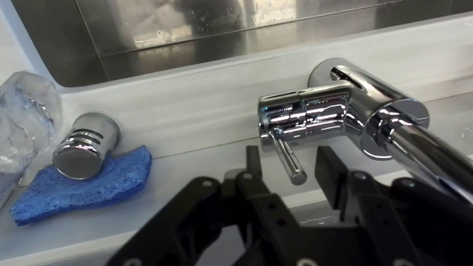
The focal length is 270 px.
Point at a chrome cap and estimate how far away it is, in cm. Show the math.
Location: (86, 144)
Edges: (67, 177), (108, 116)
Span in the image = sqrt((108 - 67)^2 + (177 - 116)^2) = 73 px
Actual span: about 6.7 cm
Depth = focal length * actual span / span in the image = 270 * 6.7 / 73 = 24.8 cm
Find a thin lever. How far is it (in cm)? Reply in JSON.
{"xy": [294, 170], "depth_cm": 16.8}
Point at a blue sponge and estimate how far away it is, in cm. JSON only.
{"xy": [122, 180], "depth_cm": 23.5}
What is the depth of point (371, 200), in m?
0.101
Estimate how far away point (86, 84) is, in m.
0.282
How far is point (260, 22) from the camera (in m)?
0.416
